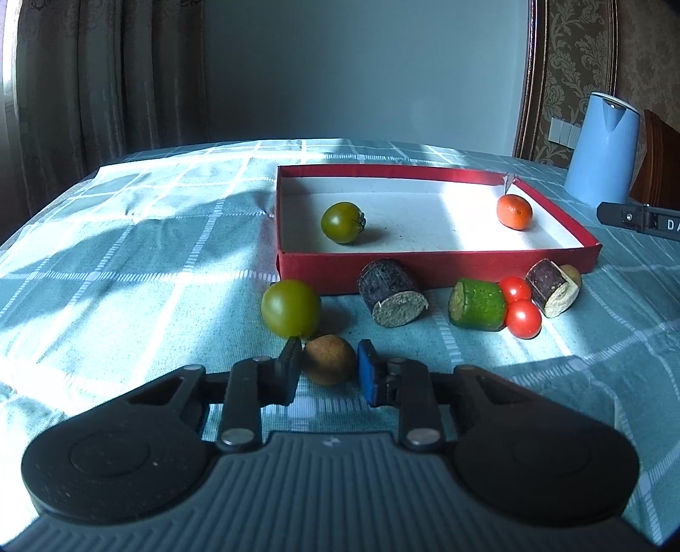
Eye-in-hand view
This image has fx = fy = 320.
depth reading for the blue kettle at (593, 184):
43.1cm
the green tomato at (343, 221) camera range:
24.9cm
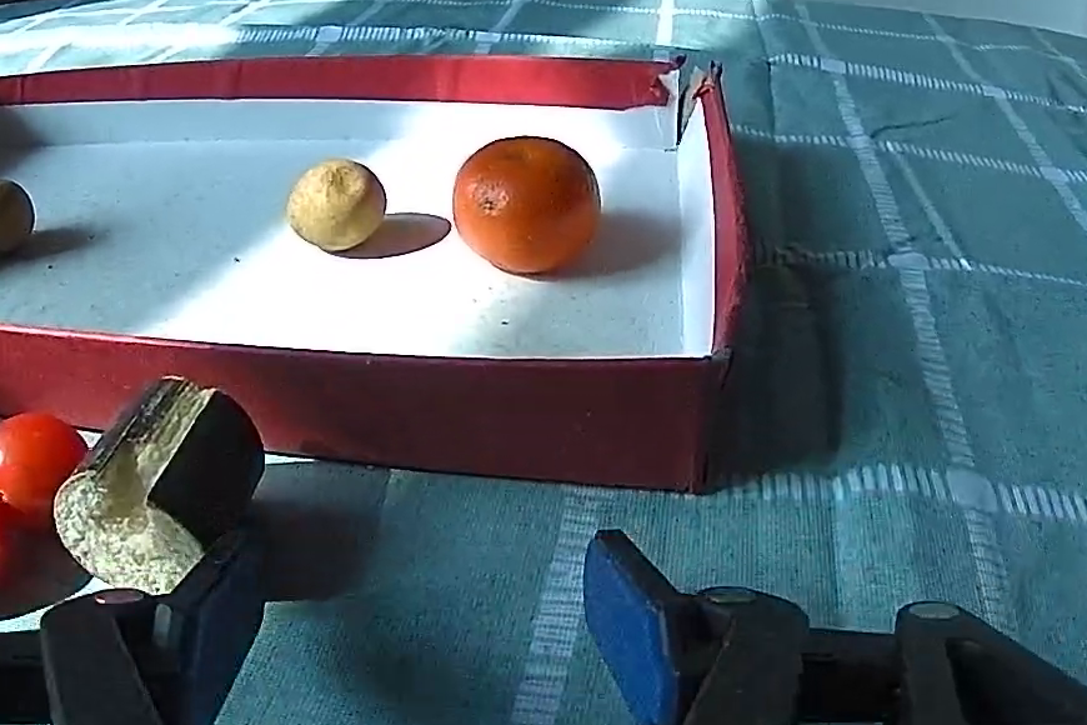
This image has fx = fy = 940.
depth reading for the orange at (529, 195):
26.0cm
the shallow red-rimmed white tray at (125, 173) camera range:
35.5cm
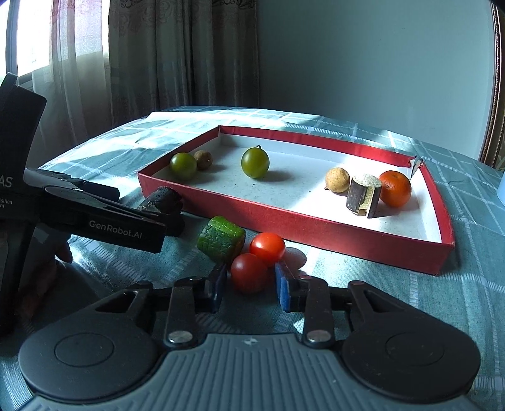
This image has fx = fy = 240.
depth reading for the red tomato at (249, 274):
13.6cm
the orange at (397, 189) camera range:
21.6cm
